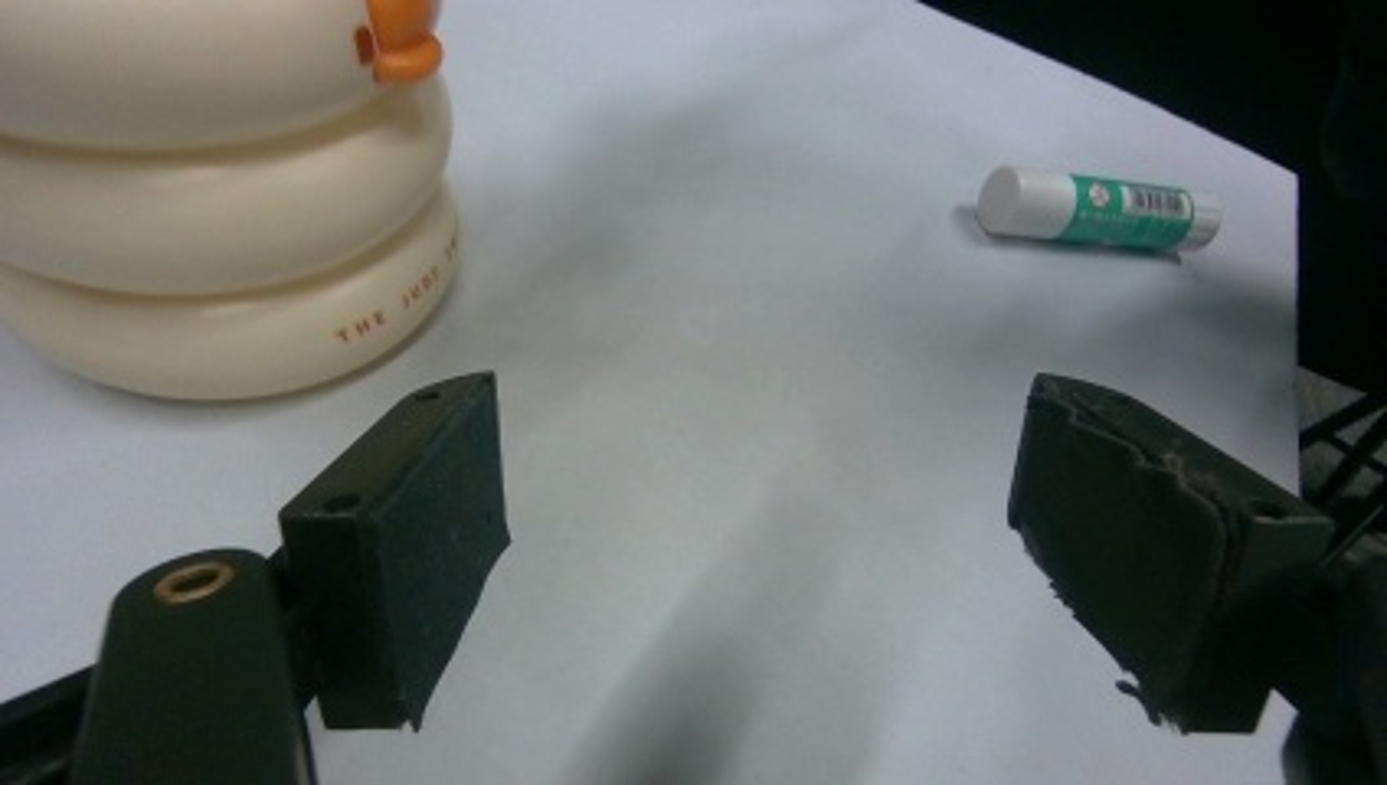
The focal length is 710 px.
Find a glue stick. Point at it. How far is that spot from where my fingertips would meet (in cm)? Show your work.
Where the fingertips would meet: pixel (753, 440), depth ≈ 11.4 cm
Glue stick: pixel (1071, 207), depth ≈ 26.9 cm
Forward = object depth - fingertip depth = 26.9 - 11.4 = 15.5 cm
Right of the fingertips ≈ 13.4 cm
Down from the fingertips ≈ -7.8 cm
Total distance = √(forward² + right² + down²) = √(15.5² + 13.4² + (-7.8)²) = 21.9 cm
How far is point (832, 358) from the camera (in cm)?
21.8
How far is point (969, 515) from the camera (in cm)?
19.0
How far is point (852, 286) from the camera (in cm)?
24.3
